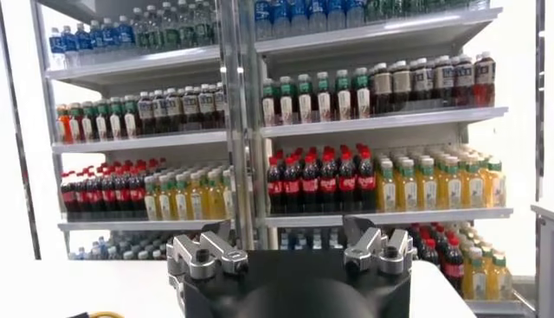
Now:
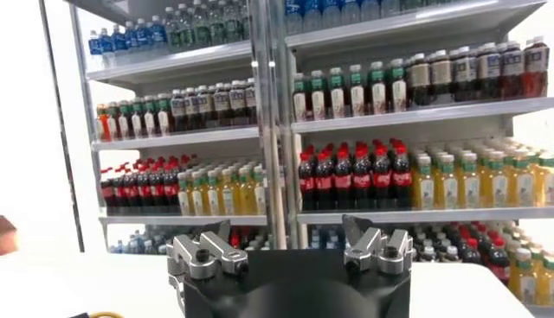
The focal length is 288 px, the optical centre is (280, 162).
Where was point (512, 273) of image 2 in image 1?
[465, 271]
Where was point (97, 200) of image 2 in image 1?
[58, 206]
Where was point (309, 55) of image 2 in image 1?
[278, 62]
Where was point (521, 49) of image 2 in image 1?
[472, 63]
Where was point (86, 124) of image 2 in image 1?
[47, 126]
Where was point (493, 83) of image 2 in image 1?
[448, 93]
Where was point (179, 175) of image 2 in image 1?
[146, 179]
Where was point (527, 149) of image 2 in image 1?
[478, 155]
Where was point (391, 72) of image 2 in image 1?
[356, 80]
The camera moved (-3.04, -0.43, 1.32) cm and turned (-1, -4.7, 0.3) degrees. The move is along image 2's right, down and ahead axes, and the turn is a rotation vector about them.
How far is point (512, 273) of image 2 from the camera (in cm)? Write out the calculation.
In image 1: (465, 271)
Lens distortion: small
Corrected for the turn = (465, 271) rotated by (1, 4.7, -0.3) degrees = (500, 270)
Shift in x = 500 − 512 = -12 px
Pixels from centre = 500 − 280 = 220 px
Depth = (focal length × move right − pixels from centre × move ahead) ÷ shift = (288 × (-3.04) − 220 × 1.32) ÷ (-12) = (-875.52 − 290.4) ÷ (-12) = -1165.92 ÷ (-12) = 97.2 cm
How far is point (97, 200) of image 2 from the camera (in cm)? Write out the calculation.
In image 1: (58, 206)
Lens distortion: small
Corrected for the turn = (58, 206) rotated by (1, 4.7, -0.3) degrees = (94, 200)
Shift in x = 94 − 97 = -3 px, too small to triangulate
Depth by eye ≈ 219.2 cm
